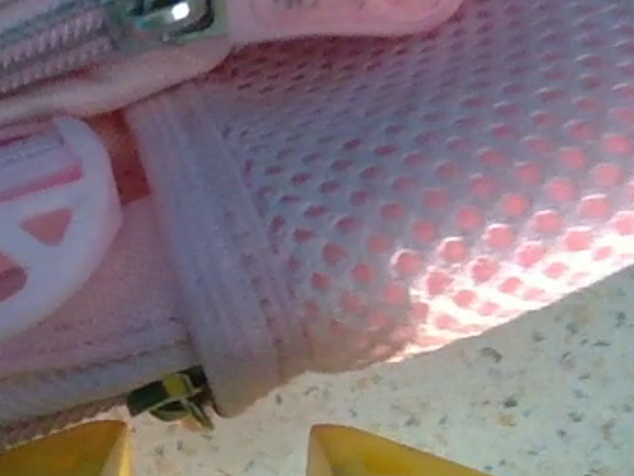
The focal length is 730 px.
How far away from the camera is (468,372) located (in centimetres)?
16.1

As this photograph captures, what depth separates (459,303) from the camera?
81 millimetres

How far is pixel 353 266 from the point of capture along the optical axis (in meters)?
0.079

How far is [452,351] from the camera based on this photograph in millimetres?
161

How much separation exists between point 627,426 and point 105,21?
0.143 metres

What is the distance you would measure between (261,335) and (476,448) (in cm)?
9.5

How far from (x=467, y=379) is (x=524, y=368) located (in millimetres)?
13

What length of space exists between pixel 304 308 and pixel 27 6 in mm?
44

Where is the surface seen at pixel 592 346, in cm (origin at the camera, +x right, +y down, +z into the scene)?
(5.9, 2.3, 16.9)

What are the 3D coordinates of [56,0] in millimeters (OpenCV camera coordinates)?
(-28, -25, 74)

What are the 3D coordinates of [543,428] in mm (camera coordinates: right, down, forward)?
(47, 40, 164)

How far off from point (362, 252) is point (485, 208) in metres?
0.014

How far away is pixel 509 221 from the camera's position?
8.0 cm

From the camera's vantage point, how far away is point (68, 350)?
78 millimetres

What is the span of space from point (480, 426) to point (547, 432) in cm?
1.5

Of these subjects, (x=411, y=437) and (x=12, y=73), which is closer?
(x=12, y=73)

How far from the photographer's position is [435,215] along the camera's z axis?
80 millimetres

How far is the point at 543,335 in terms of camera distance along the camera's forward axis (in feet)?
0.547

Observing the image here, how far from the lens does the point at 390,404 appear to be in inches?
6.15
